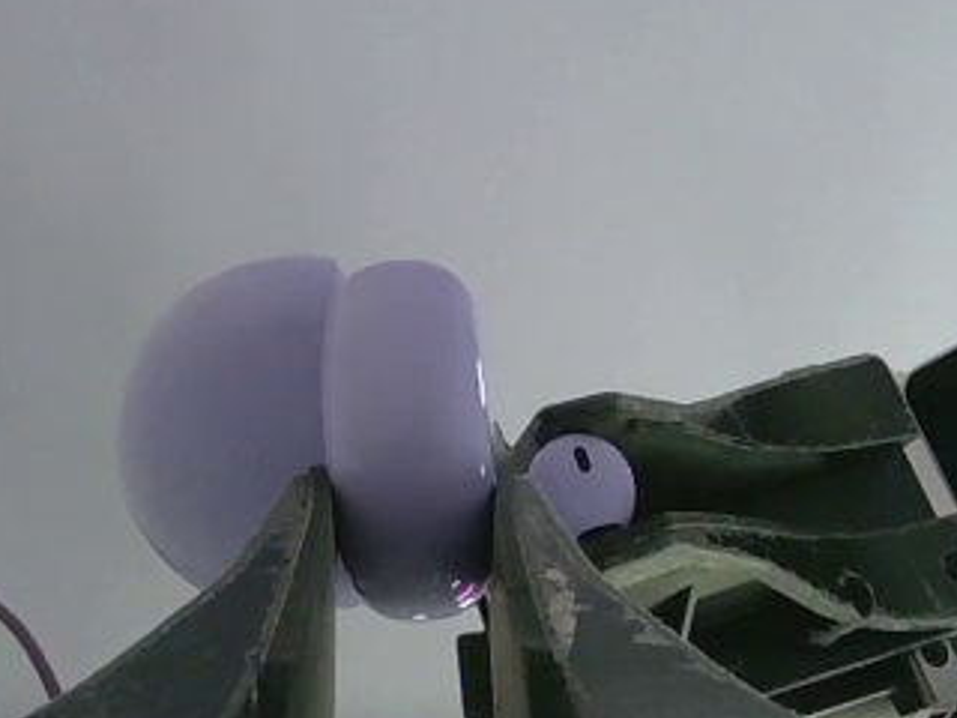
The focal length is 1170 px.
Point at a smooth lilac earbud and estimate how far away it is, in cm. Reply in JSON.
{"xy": [581, 471], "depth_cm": 16.8}
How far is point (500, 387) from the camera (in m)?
0.817
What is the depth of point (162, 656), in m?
0.088
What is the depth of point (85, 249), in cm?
70.1
